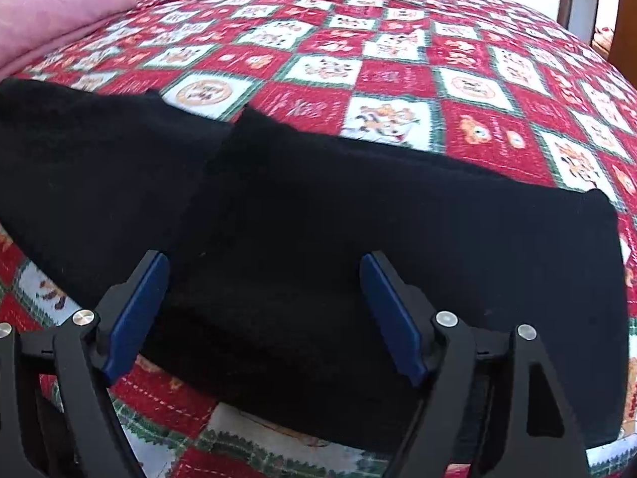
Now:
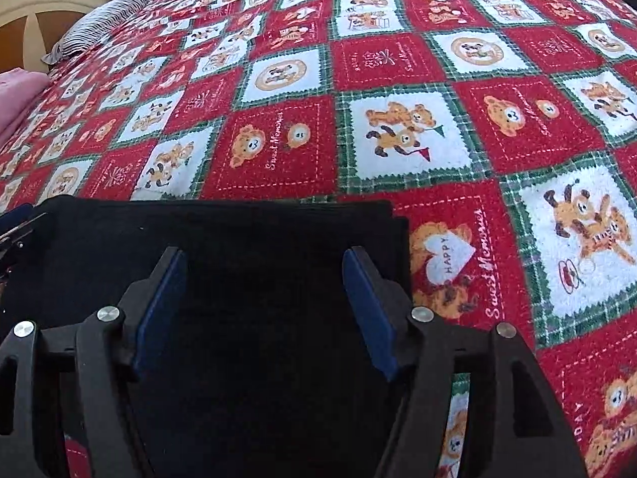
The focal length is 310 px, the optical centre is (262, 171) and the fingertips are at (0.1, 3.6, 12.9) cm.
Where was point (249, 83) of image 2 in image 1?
[445, 82]
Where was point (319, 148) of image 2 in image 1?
[535, 155]
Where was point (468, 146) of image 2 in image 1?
[613, 190]
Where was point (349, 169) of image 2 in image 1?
[558, 176]
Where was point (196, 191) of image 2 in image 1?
[439, 152]
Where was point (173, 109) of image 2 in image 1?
[358, 72]
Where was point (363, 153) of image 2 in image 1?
[562, 169]
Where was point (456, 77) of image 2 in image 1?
[594, 145]
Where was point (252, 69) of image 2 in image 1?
[440, 72]
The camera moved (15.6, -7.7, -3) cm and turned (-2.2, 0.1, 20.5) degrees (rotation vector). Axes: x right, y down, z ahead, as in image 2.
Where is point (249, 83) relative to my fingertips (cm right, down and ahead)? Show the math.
In image 1: (445, 82)
Lens distortion: too large to triangulate
Depth by eye ~ 29.9 cm
Right of the camera ~ -1.3 cm
Down from the camera ~ -8.8 cm
From the fingertips = (right, down, depth) - fingertips = (-1.3, -8.8, 29.9) - (0.1, 3.6, 12.9) = (-1.4, -12.4, 17.0) cm
Between the fingers? no
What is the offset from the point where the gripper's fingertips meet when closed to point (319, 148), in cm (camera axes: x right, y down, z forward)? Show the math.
In image 1: (535, 155)
Lens distortion: too large to triangulate
Depth by eye ~ 19.8 cm
Right of the camera = (x - centre x) * depth / focal length = (319 - 262) * 19.8 / 310 = 3.6 cm
Down from the camera = (y - centre y) * depth / focal length = (148 - 171) * 19.8 / 310 = -1.5 cm
From the fingertips = (right, down, depth) - fingertips = (3.6, -1.5, 19.8) - (0.1, 3.6, 12.9) = (3.5, -5.1, 6.9) cm
Between the fingers? no
